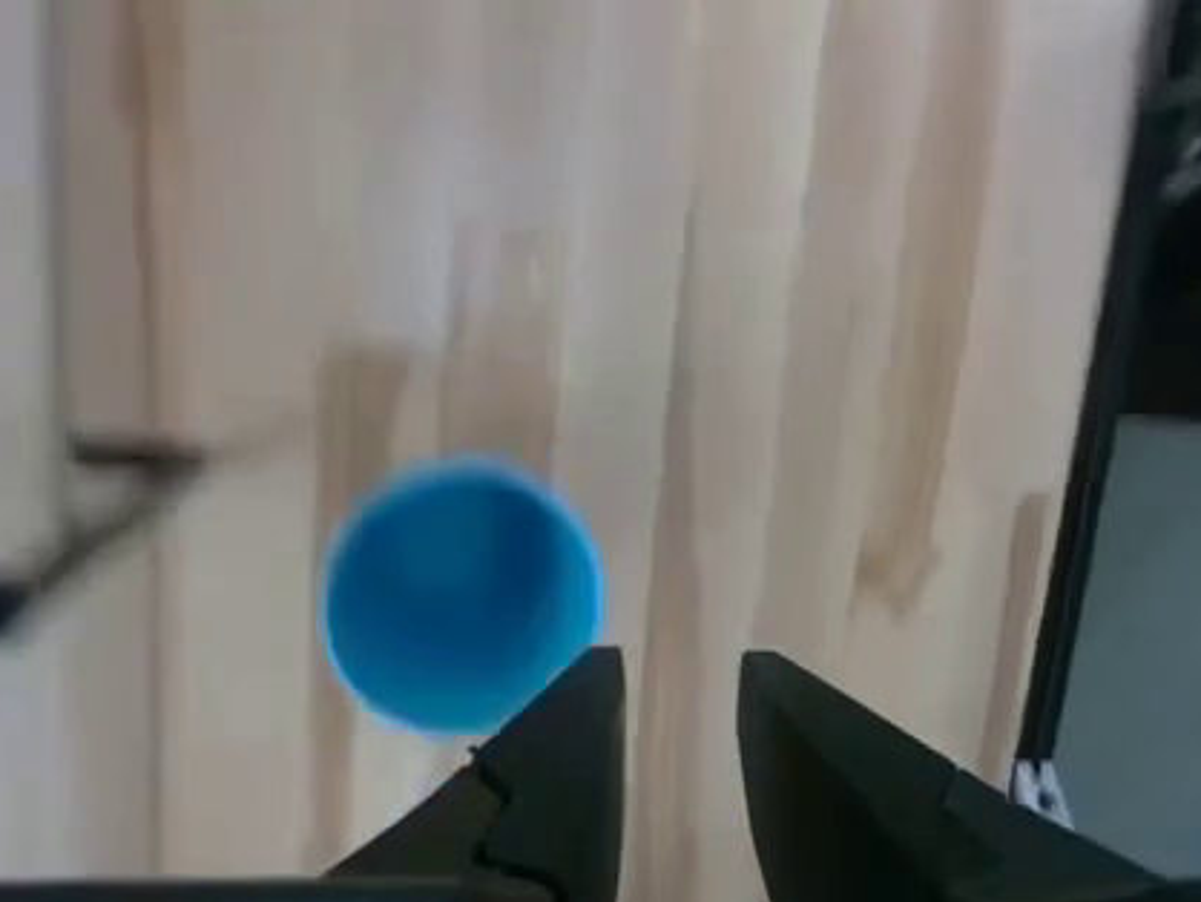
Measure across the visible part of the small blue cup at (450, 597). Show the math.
True size ≈ 7.8 cm
Edges: (351, 691), (556, 498)
Size in pixels = √((556 - 351)² + (691 - 498)²) = 282 px
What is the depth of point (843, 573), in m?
0.395
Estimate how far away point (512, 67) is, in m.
0.323
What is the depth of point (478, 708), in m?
0.272
